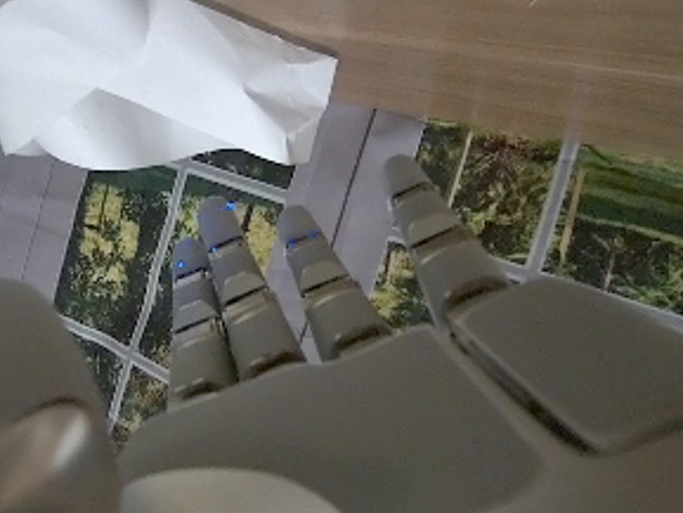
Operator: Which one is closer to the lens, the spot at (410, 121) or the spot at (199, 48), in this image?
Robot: the spot at (199, 48)
